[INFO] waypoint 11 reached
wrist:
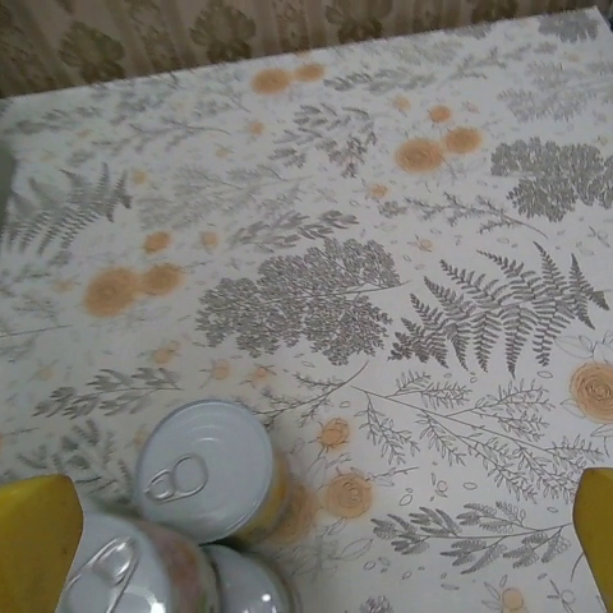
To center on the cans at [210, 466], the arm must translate left.
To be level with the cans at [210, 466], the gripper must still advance 13 centimetres.
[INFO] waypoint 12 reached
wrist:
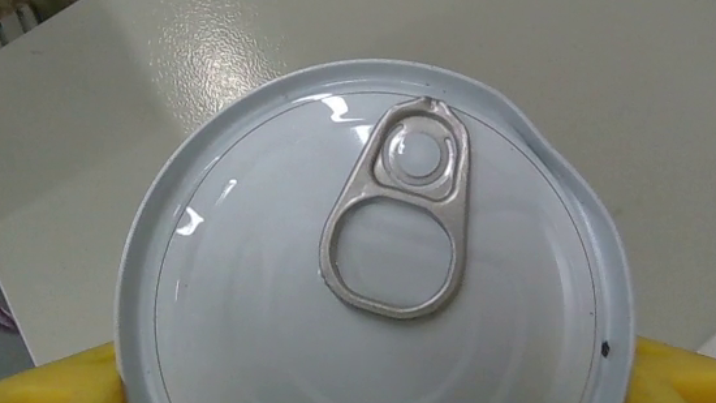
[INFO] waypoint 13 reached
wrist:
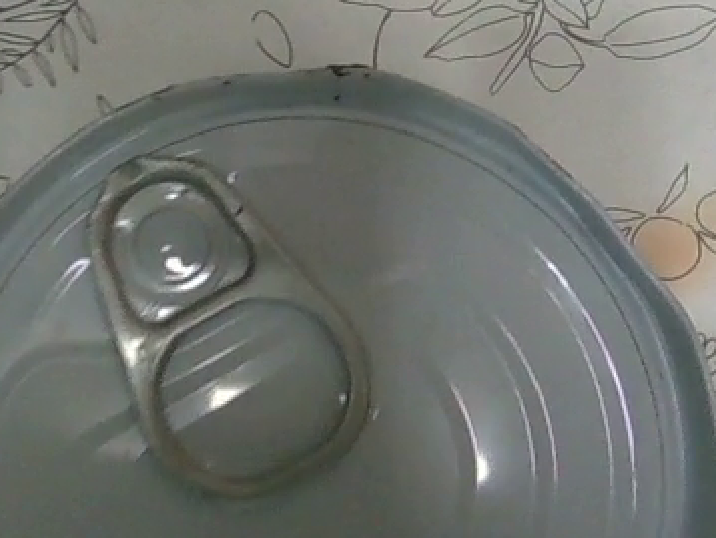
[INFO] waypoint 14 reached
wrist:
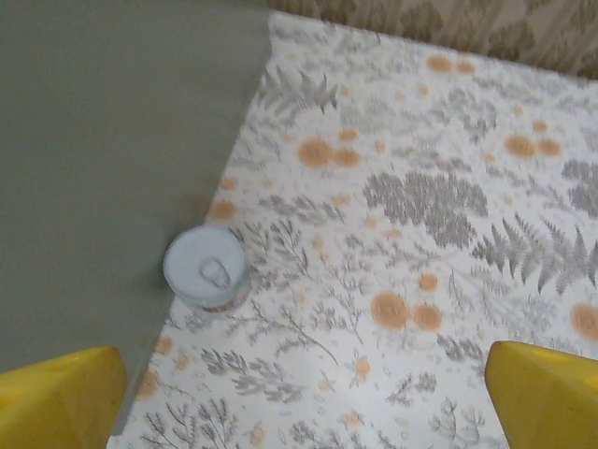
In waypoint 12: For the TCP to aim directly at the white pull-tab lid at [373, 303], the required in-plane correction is 0 centimetres right and 2 centimetres up.
